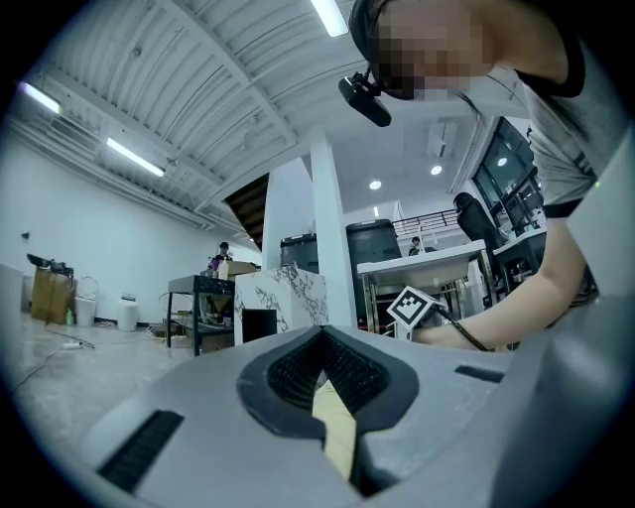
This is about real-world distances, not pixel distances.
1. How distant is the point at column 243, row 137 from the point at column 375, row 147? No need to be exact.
approximately 4.5 m
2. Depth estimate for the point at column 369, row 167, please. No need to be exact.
approximately 5.3 m
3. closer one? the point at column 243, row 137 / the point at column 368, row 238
the point at column 368, row 238
